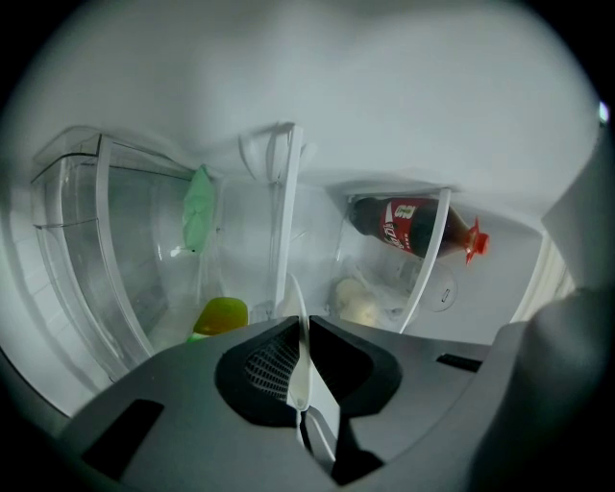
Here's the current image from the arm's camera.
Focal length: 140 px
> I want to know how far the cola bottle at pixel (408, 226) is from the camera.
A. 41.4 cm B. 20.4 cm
B
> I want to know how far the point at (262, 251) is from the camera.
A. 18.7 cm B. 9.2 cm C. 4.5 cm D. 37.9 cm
D
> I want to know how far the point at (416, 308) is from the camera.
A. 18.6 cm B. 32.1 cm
B
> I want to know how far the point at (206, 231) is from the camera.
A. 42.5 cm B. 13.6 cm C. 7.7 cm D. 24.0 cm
D
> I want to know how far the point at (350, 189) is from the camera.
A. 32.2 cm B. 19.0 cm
A
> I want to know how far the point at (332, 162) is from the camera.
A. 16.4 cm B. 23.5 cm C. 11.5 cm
A
